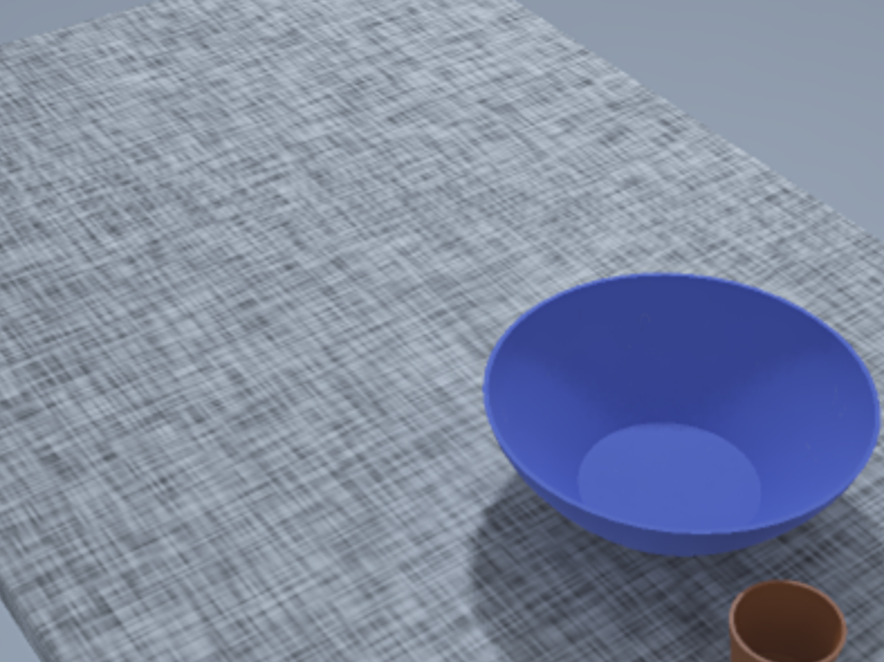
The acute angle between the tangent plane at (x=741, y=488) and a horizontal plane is 0°.
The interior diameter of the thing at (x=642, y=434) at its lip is 17 centimeters.
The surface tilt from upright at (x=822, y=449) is 39°.
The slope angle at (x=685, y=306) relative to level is 61°.
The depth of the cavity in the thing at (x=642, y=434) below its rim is 6 centimeters.
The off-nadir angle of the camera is 52°.
